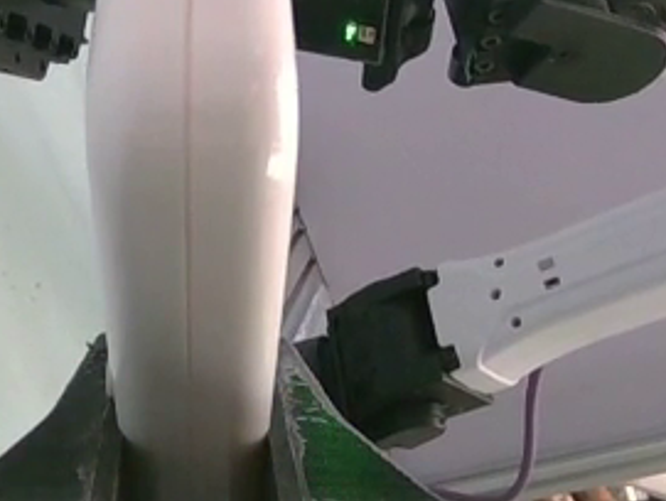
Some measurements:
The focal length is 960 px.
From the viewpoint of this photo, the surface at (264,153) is 7.7 cm away.
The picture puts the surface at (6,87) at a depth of 44.5 cm.
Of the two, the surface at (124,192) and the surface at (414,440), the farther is the surface at (414,440).
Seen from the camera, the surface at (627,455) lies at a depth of 86.1 cm.
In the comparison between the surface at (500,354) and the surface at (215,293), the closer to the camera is the surface at (215,293).
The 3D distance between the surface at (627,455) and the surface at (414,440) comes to 37.9 cm.
